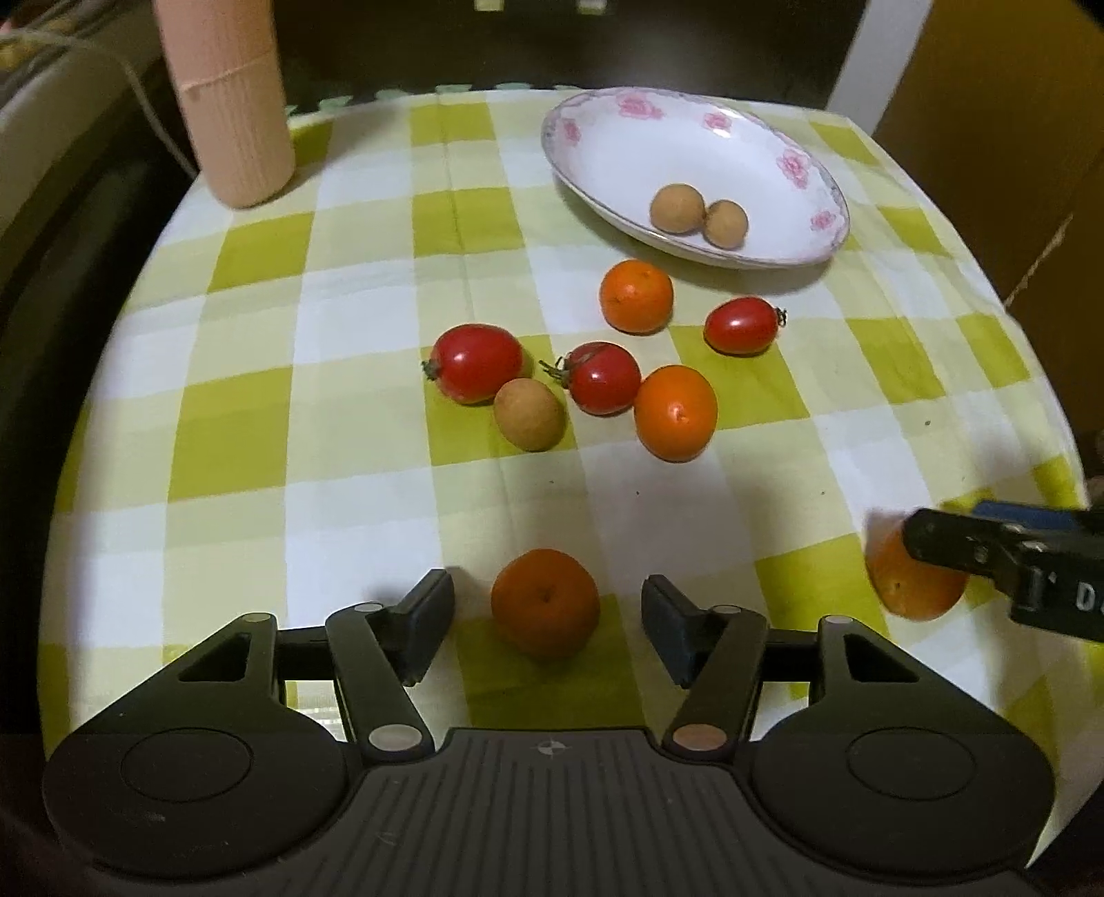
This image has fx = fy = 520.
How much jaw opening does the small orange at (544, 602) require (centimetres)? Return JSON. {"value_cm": 3.4}
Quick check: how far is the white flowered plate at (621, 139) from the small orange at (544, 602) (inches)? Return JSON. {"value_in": 11.2}
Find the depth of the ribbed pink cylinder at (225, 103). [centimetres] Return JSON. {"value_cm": 17.2}
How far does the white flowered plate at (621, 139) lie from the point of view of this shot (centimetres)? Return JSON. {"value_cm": 27.9}
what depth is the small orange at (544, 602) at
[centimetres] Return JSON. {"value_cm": 14.5}
